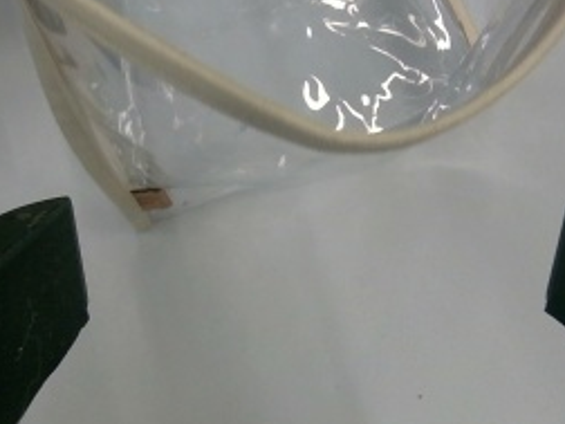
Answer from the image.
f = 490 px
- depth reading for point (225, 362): 0.298 m
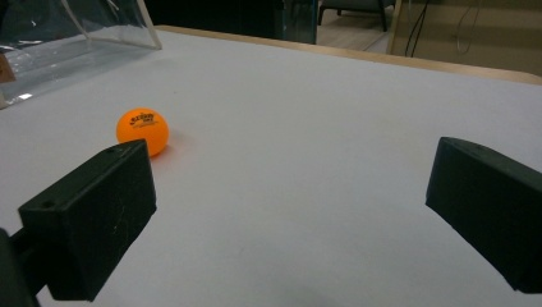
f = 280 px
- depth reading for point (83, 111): 0.308 m
